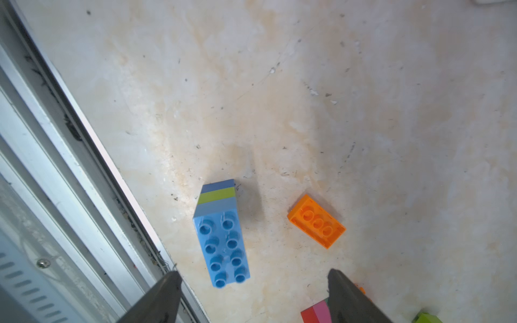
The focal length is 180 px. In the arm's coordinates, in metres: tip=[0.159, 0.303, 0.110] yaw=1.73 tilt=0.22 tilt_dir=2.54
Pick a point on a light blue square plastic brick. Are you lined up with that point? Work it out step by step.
Light blue square plastic brick: at (216, 217)
Spot straight below the gripper: (241, 193)
Error right in the picture ~ -0.022 m
Error up in the picture ~ 0.007 m (measured parallel to the ground, though from here the point appears below the landing spot)
Picture right, in the arm's axes = (cos(yaw), sin(yaw)) = (cos(1.73), sin(1.73)) = (-0.159, 0.987)
Picture up, in the arm's axes = (-sin(yaw), cos(yaw)) = (-0.987, -0.159)
Move = error right * picture right + error up * picture up = -0.022 * (-0.159, 0.987) + 0.007 * (-0.987, -0.159) = (-0.003, -0.023) m
Target = tip + move = (0.159, 0.303) + (-0.003, -0.023) = (0.156, 0.280) m
Length of the move = sqrt((-0.003)**2 + (-0.023)**2) = 0.023 m
Lined up (within 0.02 m)? 0.023 >= 0.02, so no
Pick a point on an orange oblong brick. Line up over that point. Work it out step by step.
Orange oblong brick: at (307, 216)
Spot straight below the gripper: (241, 193)
Error right in the picture ~ 0.073 m
Error up in the picture ~ -0.027 m
Picture right, in the arm's axes = (cos(yaw), sin(yaw)) = (cos(1.73), sin(1.73)) = (-0.159, 0.987)
Picture up, in the arm's axes = (-sin(yaw), cos(yaw)) = (-0.987, -0.159)
Move = error right * picture right + error up * picture up = 0.073 * (-0.159, 0.987) + (-0.027) * (-0.987, -0.159) = (0.015, 0.076) m
Target = tip + move = (0.159, 0.303) + (0.015, 0.076) = (0.174, 0.379) m
Length of the move = sqrt(0.015**2 + 0.076**2) = 0.077 m
Lined up to begin with (within 0.02 m)? 0.077 >= 0.02, so no
